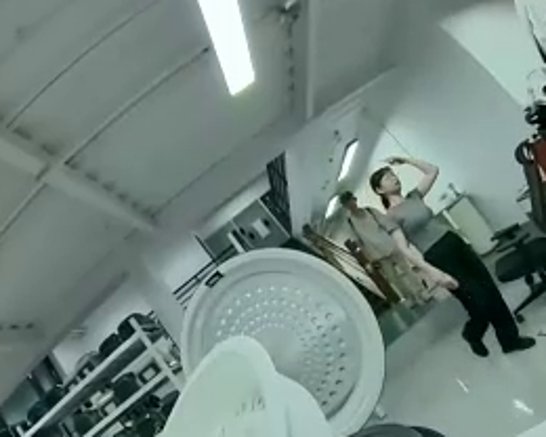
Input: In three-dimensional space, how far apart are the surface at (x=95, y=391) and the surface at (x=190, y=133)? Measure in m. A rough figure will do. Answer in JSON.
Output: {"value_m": 2.8}
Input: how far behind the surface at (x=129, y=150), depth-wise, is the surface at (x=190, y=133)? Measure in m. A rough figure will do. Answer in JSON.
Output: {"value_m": 0.4}
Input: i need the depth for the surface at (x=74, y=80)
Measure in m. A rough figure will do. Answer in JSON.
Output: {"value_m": 1.7}
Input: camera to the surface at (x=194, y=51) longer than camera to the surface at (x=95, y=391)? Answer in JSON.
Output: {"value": false}
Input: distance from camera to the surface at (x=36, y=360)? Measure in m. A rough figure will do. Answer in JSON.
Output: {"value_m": 3.1}
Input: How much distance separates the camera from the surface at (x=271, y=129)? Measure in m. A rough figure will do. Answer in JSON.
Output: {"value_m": 3.5}
